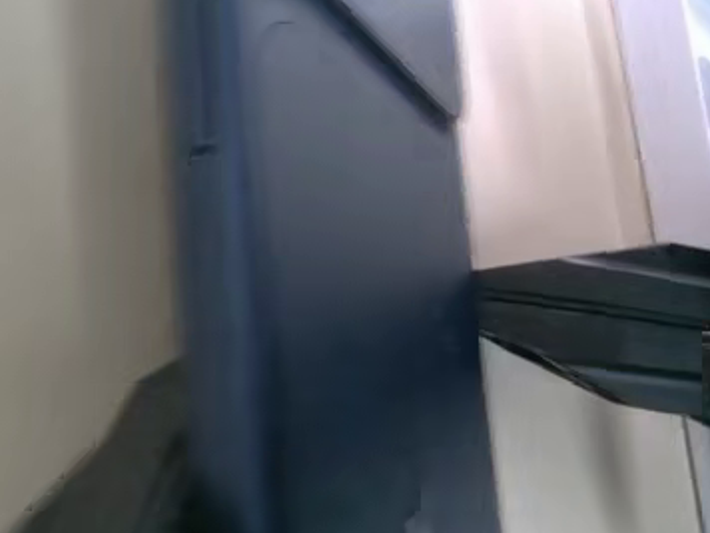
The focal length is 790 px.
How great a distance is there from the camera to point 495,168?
0.540 feet

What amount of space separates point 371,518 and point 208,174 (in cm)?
4.6

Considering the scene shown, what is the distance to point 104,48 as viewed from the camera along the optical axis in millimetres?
96

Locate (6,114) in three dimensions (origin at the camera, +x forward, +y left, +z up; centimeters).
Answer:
(8.7, 3.7, 1.6)

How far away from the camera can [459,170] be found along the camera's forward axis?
5.37 inches

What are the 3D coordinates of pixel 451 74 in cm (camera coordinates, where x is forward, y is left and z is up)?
(13.7, -1.7, 3.3)

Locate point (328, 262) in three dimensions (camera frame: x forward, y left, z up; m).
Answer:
(0.095, 0.003, 0.000)

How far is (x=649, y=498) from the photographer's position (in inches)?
7.74

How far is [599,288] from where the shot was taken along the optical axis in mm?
139

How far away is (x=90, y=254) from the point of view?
0.292 ft

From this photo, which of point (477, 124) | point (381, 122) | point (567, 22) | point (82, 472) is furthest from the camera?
point (567, 22)

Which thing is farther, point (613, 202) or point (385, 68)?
point (613, 202)

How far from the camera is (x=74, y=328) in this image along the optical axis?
0.281 feet

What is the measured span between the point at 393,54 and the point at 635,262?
0.06 meters

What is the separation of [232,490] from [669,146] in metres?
0.20

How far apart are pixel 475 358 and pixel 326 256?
0.151ft

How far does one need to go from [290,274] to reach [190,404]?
0.02 metres

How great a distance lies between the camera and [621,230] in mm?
214

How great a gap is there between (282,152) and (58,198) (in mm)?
25

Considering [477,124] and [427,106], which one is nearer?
[427,106]

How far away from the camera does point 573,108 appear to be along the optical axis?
0.20 metres

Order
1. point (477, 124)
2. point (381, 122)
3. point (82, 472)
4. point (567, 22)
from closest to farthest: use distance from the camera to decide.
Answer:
point (82, 472)
point (381, 122)
point (477, 124)
point (567, 22)

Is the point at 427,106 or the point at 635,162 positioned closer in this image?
the point at 427,106
